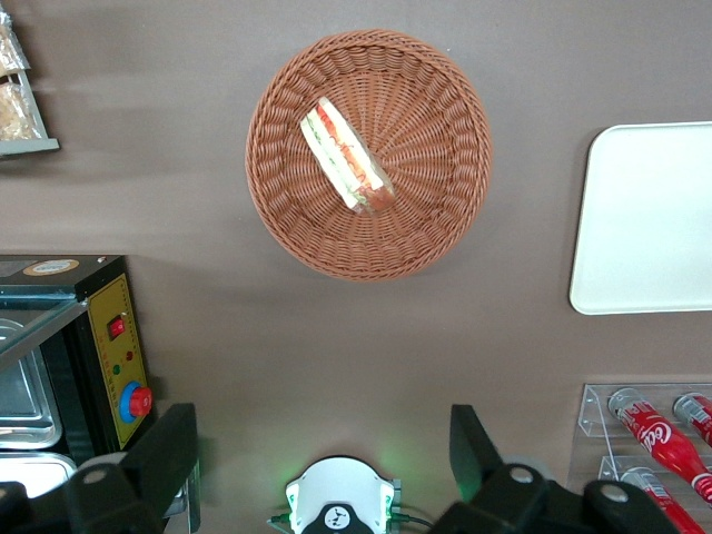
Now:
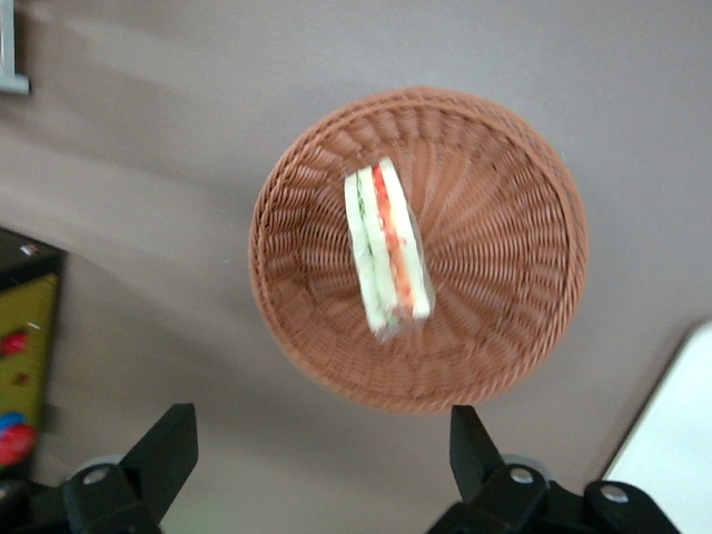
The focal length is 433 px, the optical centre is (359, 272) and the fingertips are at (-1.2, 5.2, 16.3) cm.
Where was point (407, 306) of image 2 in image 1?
[367, 184]
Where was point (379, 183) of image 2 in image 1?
[323, 115]
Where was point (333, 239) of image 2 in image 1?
[308, 172]
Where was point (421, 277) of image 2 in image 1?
[372, 166]
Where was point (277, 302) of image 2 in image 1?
[285, 229]
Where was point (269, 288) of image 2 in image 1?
[276, 221]
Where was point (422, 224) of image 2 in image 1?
[365, 136]
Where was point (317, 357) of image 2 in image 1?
[328, 260]
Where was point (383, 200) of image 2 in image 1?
[329, 126]
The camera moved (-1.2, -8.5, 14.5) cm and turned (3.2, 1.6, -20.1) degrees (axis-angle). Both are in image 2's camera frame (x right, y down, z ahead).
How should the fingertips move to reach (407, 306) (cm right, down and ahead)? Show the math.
Match in image 1: (367, 184)
Lens distortion: small
Corrected for the turn = (367, 184) rotated by (-3.2, -1.6, 20.1) degrees = (380, 214)
Shift in y = 214 - 306 = -92 px
Pixels from centre = 214 - 272 = -58 px
Depth = (focal length × move down - pixels from centre × move ahead) / shift = (433 × (-8.5) - (-58) × 14.5) / (-92) = (-3680.5 - (-841)) / (-92) = -2839.5 / (-92) = 30.9 cm
Right of the camera = (x - centre x) × depth / focal length = (407 - 359) × 30.9 / 433 = 3.4 cm
Down from the camera = (y - centre y) × depth / focal length = (306 - 272) × 30.9 / 433 = 2.4 cm
From the fingertips = (right, down, depth) - fingertips = (3.4, 2.4, 30.9) - (-1.2, 5.2, 16.3) = (4.6, -2.8, 14.6) cm
Between the fingers? no
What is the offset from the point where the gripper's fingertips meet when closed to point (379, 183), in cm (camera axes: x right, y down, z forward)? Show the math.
Match in image 1: (323, 115)
Lens distortion: small
Corrected for the turn = (323, 115) rotated by (-3.2, -1.6, 20.1) degrees = (363, 136)
Shift in y = 136 - 183 = -47 px
Pixels from centre = 136 - 272 = -136 px
Depth = (focal length × move down - pixels from centre × move ahead) / shift = (433 × (-8.5) - (-136) × 14.5) / (-47) = (-3680.5 - (-1972)) / (-47) = -1708.5 / (-47) = 36.4 cm
Right of the camera ≈ 1.8 cm
Down from the camera ≈ -7.6 cm
From the fingertips = (right, down, depth) - fingertips = (1.8, -7.6, 36.4) - (-1.2, 5.2, 16.3) = (3.0, -12.8, 20.1) cm
Between the fingers? no
